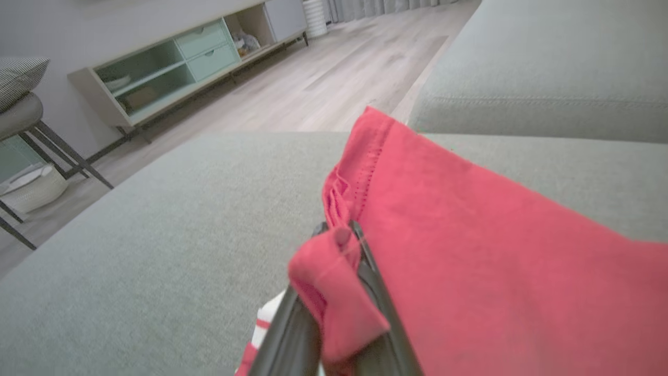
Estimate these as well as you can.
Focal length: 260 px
Between point (217, 335) and point (384, 77), the one that lies farther from the camera is point (384, 77).
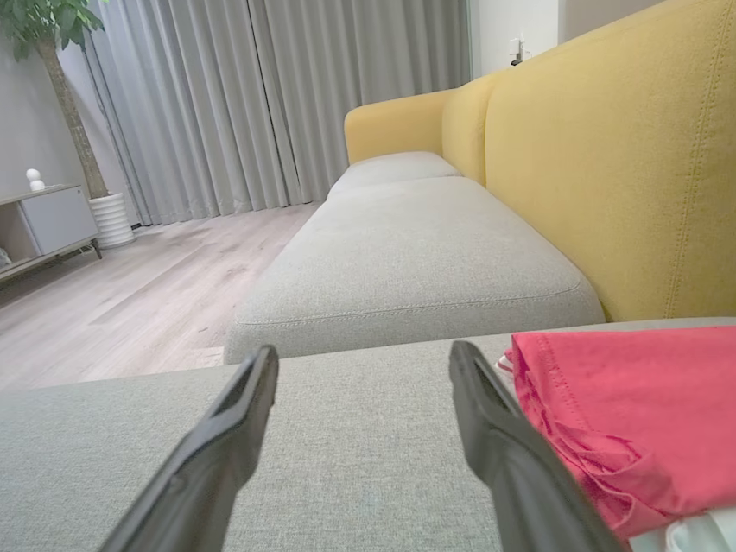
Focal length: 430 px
Between point (89, 27) and the mustard-yellow sofa backrest @ (712, 151), the one that lies farther from the camera is point (89, 27).
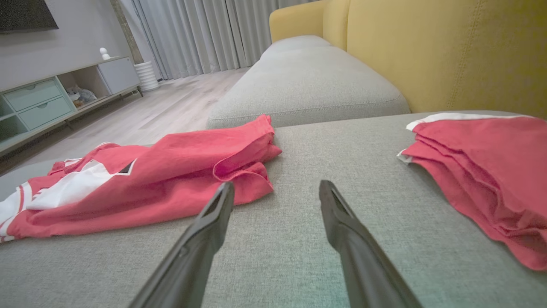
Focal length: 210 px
Between the low cabinet @ (39, 103) and point (140, 94), the one that lies farther from the camera is point (140, 94).
